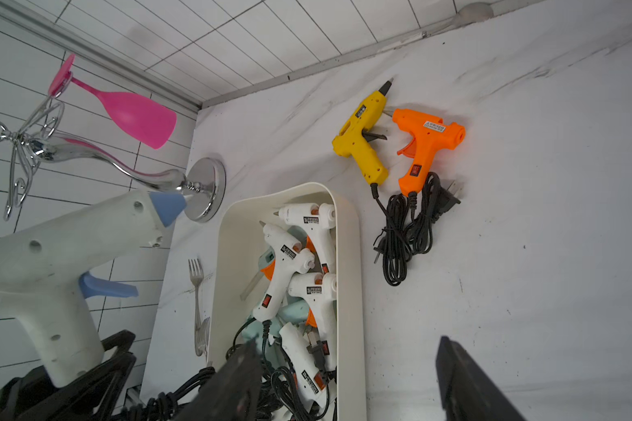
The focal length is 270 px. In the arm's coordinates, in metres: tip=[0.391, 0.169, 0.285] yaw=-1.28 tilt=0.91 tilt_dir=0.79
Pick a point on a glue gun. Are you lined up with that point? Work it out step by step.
Glue gun: pixel (33, 281)
Spot straight below the gripper: (474, 312)
Offset right in the image ≈ -0.298 m
Offset up in the image ≈ 0.027 m
Image right, in the arm's axes = (cos(yaw), sin(yaw)) = (cos(-1.28), sin(-1.28)) = (0.287, -0.958)
Image up, in the arm's axes = (-sin(yaw), cos(yaw)) = (0.958, 0.287)
Move = offset right × image right + offset up × image up = -0.298 × (0.287, -0.958) + 0.027 × (0.958, 0.287) = (-0.060, 0.293) m
Goal = tip + move = (0.391, 0.169) + (-0.060, 0.293) = (0.331, 0.462) m
Length of the move = √((-0.060)² + 0.293²) = 0.299 m
Lined up (within 0.02 m)? 0.299 ≥ 0.02, so no
